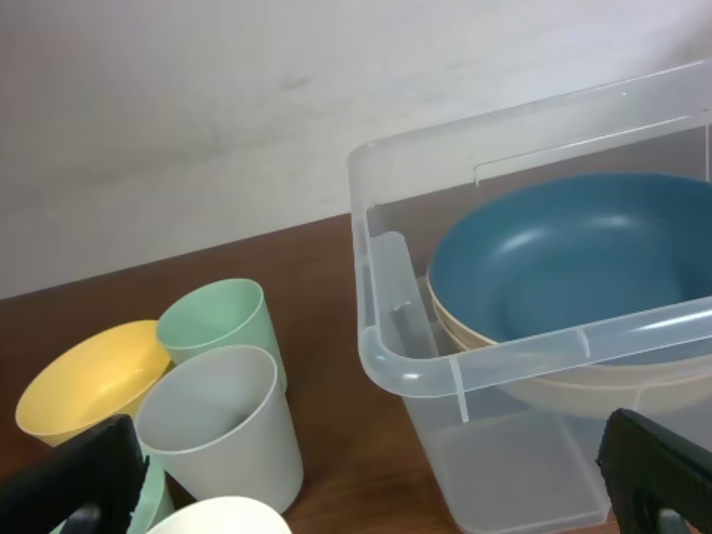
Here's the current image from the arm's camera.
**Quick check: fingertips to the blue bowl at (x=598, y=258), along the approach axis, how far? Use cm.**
25.6 centimetres from the fingertips.

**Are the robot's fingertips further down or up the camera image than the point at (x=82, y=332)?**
In the camera image, the robot's fingertips appear further down.

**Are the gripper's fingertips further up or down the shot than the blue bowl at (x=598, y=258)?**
In the shot, the gripper's fingertips appear further down.

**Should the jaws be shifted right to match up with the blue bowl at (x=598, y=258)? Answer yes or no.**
Yes.

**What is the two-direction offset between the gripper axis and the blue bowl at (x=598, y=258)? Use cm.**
Shift 16.6 centimetres right and 8.0 centimetres down.

